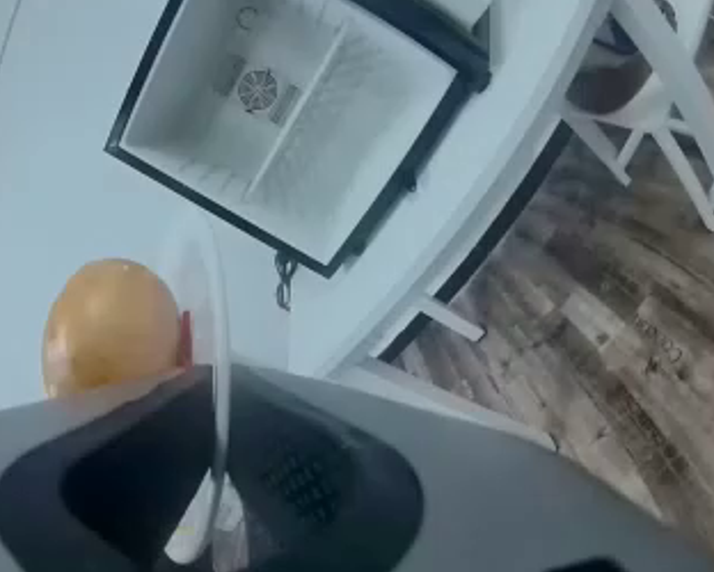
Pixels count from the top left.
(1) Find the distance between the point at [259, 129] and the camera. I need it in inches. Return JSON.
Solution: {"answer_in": 26}
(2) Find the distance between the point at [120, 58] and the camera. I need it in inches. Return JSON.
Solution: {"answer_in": 33}
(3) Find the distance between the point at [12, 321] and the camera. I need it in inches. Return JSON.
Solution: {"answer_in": 51}
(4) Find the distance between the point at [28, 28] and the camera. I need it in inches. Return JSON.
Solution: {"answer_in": 26}
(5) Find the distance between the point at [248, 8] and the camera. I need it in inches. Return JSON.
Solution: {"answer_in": 20}
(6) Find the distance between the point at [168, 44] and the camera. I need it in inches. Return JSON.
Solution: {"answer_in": 15}
